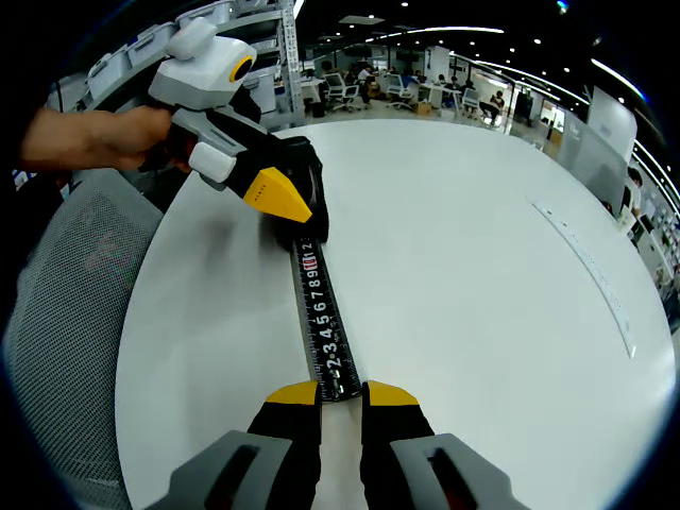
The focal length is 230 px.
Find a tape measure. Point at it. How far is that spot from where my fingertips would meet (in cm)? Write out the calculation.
Where the fingertips would meet: pixel (349, 372), depth ≈ 12.5 cm
Tape measure: pixel (329, 353), depth ≈ 12.0 cm
Ahead = object depth − fingertip depth = 12.0 − 12.5 = -0.5 cm
Right of the fingertips ≈ -1.1 cm
Down from the fingertips ≈ -1.5 cm
Total distance = √(ahead² + right² + down²) = √((-0.5)² + (-1.1)² + (-1.5)²) = 1.9 cm
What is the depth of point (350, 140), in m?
0.39
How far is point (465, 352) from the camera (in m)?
0.13
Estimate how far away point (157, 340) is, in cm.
14.1
